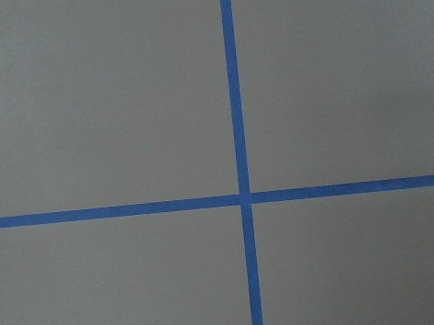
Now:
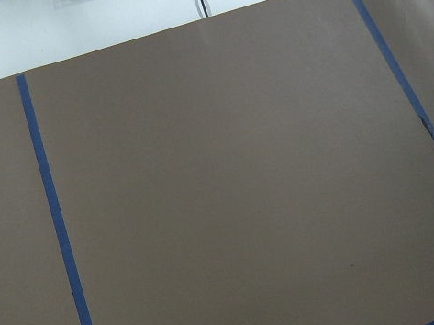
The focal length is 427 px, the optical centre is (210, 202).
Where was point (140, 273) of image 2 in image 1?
[296, 35]
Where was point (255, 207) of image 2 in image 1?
out of view
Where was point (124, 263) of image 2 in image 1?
[281, 21]
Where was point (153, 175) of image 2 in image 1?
out of view
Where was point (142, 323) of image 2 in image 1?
[287, 86]
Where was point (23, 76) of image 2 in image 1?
out of view
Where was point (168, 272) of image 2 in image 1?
[325, 41]
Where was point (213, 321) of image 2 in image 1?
[360, 102]
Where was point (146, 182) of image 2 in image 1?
out of view
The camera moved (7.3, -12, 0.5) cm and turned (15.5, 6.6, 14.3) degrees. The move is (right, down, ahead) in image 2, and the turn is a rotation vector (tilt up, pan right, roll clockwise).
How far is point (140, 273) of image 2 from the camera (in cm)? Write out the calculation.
Match in image 1: (296, 35)
Lens distortion: small
Corrected for the turn = (296, 35) rotated by (-15.5, -6.6, -14.3) degrees = (215, 150)
Shift in y = 150 − 273 = -123 px
Pixels from centre = 150 − 202 = -52 px
Depth = (focal length × move down − pixels from centre × move ahead) / shift = (427 × (-12) − (-52) × 0.5) / (-123) = (-5124 − (-26)) / (-123) = -5098 / (-123) = 41.4 cm
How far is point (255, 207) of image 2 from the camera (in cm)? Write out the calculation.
Match in image 1: out of view, so can't triangulate
Depth by eye ≈ 43.6 cm
